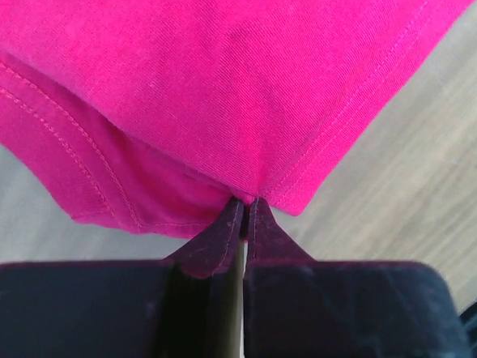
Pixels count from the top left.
Operator: From the wrist camera, does the pink cloth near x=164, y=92 show up left or right of the gripper?
[A] left
[B] right
Robot: [A] left
Operator: How far is the pink cloth beyond where the jaws currently end, along the gripper axis?
Robot: 1.6 centimetres
